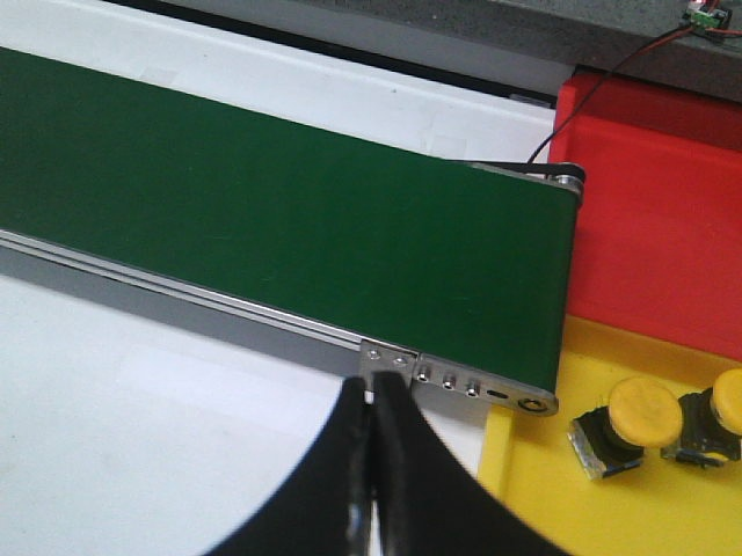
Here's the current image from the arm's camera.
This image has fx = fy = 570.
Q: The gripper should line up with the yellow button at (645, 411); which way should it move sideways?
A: right
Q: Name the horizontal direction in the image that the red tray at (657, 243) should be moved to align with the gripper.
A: left
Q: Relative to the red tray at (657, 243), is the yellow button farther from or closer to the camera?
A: closer
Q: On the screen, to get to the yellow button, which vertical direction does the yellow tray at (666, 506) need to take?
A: up
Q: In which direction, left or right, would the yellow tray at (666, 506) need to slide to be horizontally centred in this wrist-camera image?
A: left
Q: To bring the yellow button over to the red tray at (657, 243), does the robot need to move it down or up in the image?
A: up
